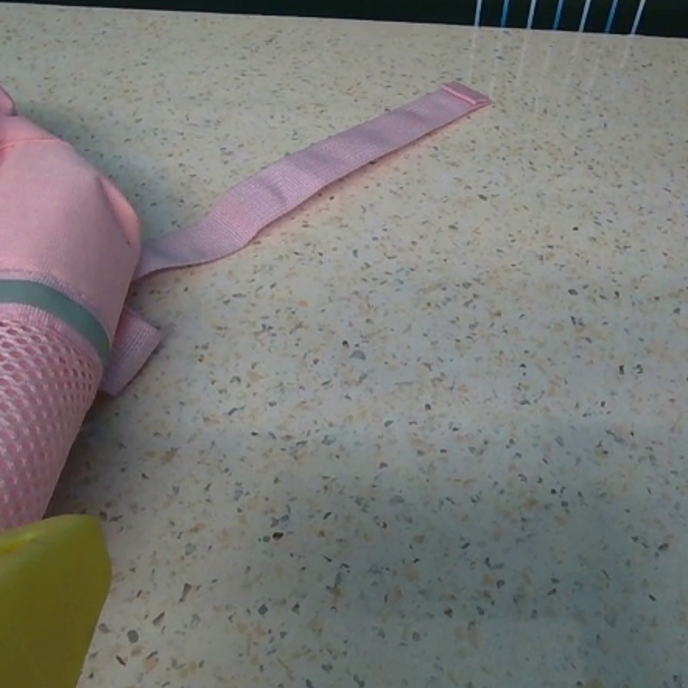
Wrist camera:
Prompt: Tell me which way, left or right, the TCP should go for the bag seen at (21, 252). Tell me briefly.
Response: Going by the photo, left.

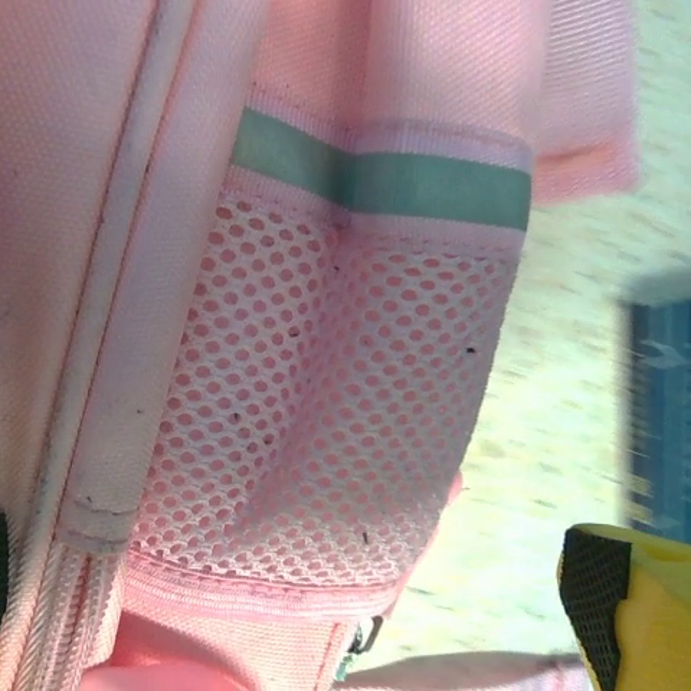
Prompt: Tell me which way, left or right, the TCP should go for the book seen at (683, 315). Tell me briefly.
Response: Going by the photo, right.

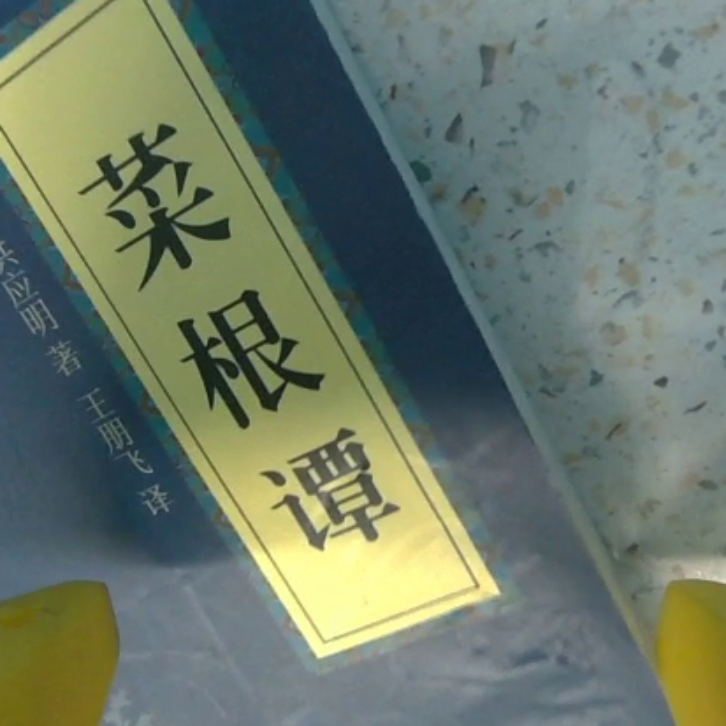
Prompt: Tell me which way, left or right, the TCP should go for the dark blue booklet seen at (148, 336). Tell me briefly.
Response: Going by the photo, left.

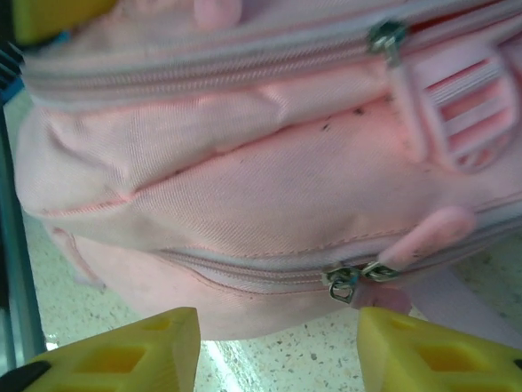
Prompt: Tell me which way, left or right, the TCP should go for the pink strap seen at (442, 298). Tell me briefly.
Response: Going by the photo, right.

